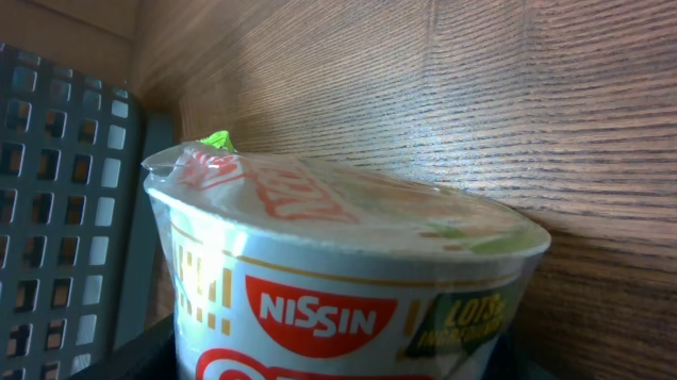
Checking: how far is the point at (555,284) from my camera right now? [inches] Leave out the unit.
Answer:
3.8
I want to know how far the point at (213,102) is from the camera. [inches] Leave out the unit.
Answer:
11.5
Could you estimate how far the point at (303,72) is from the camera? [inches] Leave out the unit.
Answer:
7.9
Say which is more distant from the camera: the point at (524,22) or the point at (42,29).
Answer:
point at (42,29)
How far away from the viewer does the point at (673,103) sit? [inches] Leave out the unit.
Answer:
3.3
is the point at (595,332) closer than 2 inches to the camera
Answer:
no
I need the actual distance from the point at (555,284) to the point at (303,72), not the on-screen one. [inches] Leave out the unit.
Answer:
6.4
